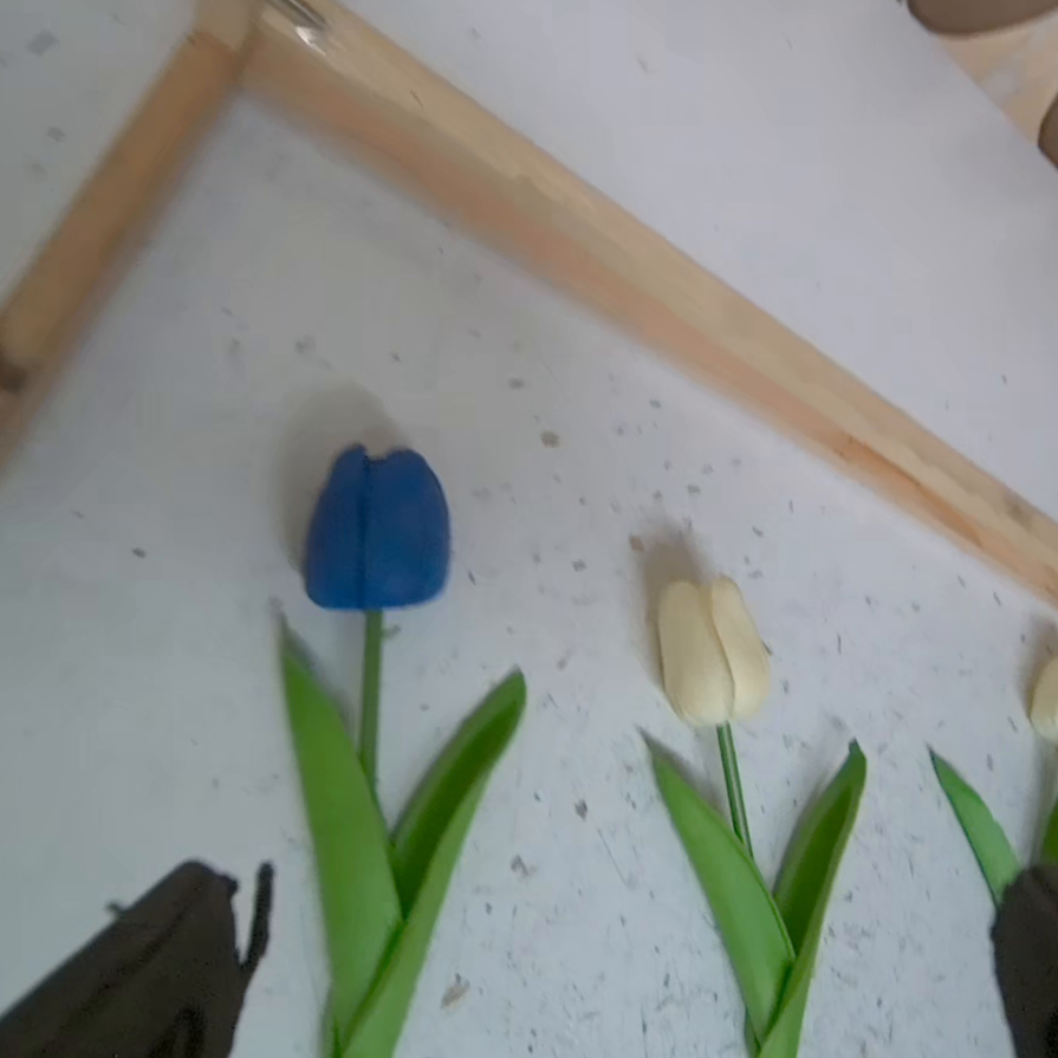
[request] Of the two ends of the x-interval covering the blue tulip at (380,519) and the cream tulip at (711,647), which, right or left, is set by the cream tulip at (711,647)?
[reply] Right
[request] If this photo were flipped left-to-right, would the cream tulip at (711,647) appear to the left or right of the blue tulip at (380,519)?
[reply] Left
